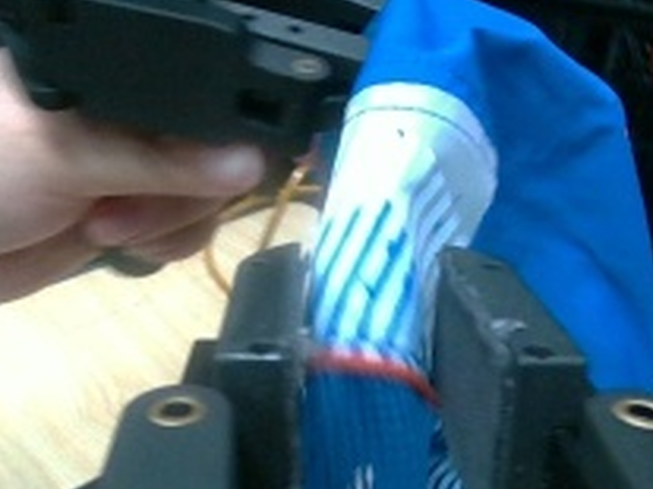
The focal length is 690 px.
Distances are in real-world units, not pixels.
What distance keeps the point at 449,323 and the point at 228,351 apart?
0.032 m

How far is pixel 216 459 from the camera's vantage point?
0.063 metres

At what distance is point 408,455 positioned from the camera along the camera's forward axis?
0.091 m

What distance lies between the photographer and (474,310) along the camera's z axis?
8.5 cm

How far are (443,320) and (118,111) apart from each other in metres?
0.085

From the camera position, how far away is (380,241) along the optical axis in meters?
0.096

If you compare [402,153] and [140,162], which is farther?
[140,162]

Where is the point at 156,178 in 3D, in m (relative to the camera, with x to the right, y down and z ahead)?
(-0.039, -0.015, 0.157)

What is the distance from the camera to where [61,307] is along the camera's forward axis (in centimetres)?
62.9

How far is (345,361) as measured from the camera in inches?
3.52

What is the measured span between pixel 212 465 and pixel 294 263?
43 millimetres

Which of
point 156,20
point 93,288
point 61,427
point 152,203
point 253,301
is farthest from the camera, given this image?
point 93,288

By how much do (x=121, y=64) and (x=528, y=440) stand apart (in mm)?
106

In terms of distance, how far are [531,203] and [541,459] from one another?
8.7cm

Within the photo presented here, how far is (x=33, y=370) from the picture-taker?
54.8cm

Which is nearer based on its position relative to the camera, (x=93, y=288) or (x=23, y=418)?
(x=23, y=418)

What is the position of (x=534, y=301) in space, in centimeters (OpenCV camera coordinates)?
(2.6, 0.7, 8.7)

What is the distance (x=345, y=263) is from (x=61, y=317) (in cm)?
57.8

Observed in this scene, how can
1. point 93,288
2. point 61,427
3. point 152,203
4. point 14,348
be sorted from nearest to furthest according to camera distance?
point 152,203 → point 61,427 → point 14,348 → point 93,288

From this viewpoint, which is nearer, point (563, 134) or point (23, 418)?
point (563, 134)

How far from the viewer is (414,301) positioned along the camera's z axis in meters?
0.096

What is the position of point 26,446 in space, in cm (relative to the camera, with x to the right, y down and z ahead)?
(-21.3, 14.4, 47.3)

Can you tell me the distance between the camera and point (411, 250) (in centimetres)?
9.8
